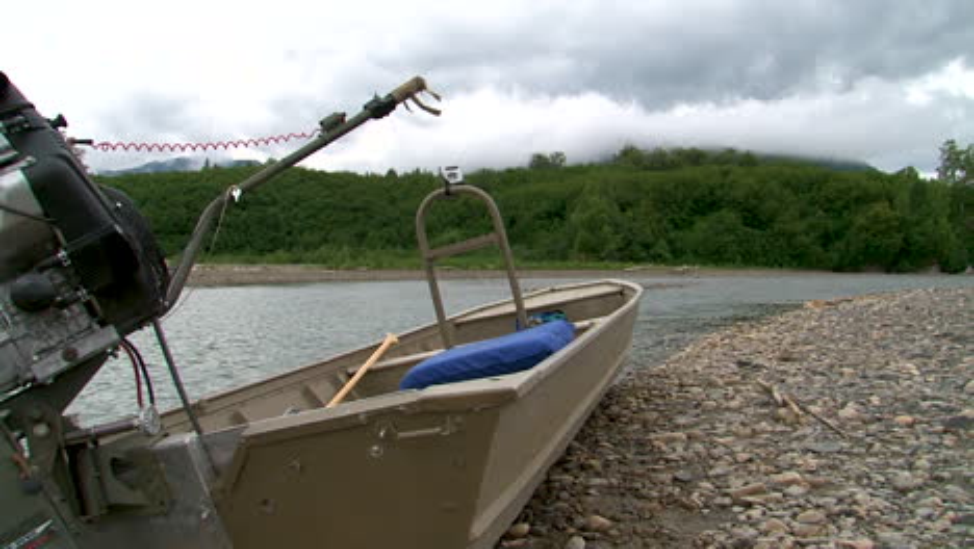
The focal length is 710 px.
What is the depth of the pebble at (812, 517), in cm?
426.2
